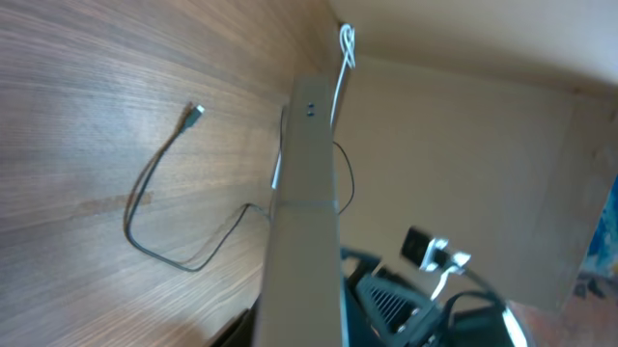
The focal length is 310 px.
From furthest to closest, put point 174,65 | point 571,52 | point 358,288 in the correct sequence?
point 571,52 → point 174,65 → point 358,288

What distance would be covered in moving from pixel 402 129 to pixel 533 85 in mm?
381

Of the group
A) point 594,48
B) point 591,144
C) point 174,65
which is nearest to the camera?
point 174,65

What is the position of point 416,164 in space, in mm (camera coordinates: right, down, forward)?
(337, -32, 986)

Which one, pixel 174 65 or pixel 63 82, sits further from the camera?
pixel 174 65

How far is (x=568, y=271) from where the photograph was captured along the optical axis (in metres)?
0.90

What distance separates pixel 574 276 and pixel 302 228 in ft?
3.81

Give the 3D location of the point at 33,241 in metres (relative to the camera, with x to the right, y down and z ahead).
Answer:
(-0.219, 0.053, 0.245)

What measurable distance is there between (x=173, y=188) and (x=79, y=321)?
16.2 cm

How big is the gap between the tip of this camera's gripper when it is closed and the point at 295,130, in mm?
50

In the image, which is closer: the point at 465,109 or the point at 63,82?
the point at 63,82

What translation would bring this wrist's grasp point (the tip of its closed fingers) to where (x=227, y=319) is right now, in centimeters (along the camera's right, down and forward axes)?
(-17.2, 27.1, 55.9)

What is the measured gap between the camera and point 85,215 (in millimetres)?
282

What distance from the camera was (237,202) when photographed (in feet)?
1.79

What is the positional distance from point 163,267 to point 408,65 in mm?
887

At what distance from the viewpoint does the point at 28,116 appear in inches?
8.61

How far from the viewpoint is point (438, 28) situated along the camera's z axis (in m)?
0.68

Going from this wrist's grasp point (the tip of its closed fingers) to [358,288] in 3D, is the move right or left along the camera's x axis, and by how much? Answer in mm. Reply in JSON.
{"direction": "right", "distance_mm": 47}

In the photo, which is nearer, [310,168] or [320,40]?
[310,168]

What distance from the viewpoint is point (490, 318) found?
33.7 cm

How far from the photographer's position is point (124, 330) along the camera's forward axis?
370 mm

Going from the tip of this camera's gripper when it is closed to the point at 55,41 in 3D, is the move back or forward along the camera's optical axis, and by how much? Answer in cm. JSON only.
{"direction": "forward", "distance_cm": 12.6}

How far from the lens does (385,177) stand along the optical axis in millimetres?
1015

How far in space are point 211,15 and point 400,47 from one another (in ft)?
2.15

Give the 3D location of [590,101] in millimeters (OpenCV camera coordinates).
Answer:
(776, -202, 856)

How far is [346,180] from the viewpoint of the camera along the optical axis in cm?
105.3

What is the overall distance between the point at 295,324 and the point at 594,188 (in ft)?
3.73
